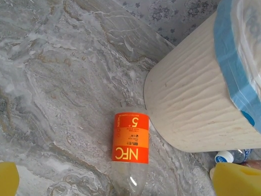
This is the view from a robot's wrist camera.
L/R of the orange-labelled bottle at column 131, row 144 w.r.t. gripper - Right
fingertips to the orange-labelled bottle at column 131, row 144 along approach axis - 167 mm
